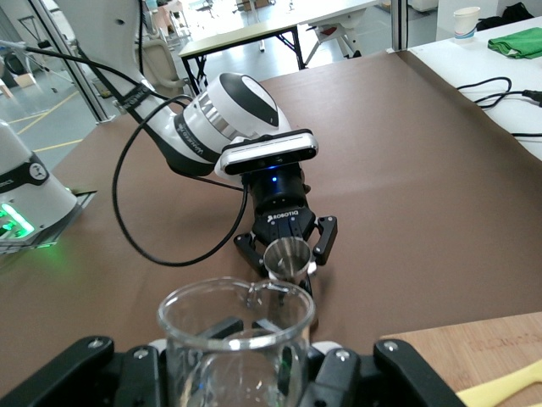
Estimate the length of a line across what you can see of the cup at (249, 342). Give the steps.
Real span ≈ 4.7 cm
Endpoints: (167, 342), (308, 342)
Span in the image = 308 − 167 = 141 px
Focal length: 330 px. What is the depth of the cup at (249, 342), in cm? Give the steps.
Depth = focal length × real span / span in the image = 330 × 4.7 / 141 = 11.0 cm
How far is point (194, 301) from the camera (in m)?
0.14
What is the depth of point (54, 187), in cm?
73.8
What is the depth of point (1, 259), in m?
0.69
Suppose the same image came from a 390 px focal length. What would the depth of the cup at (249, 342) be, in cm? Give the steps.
Depth = focal length × real span / span in the image = 390 × 4.7 / 141 = 13.0 cm
